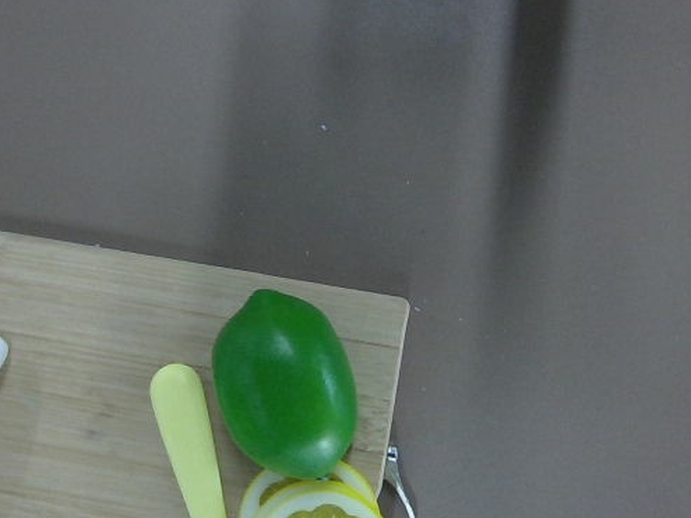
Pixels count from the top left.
Looking through the camera, the surface at (580, 143) is about 28.6 cm away.
Looking through the camera, the surface at (457, 286) is about 28.8 cm away.
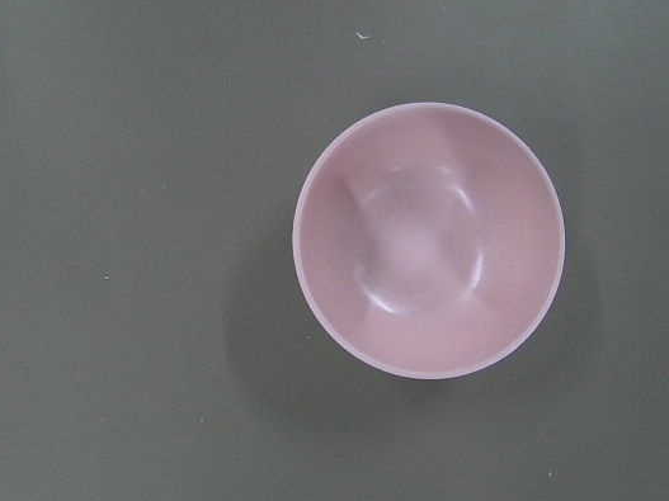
Looking through the camera, the surface at (477, 400) is about 33.7 cm away.
Looking through the camera, the surface at (521, 258) is about 31.0 cm away.
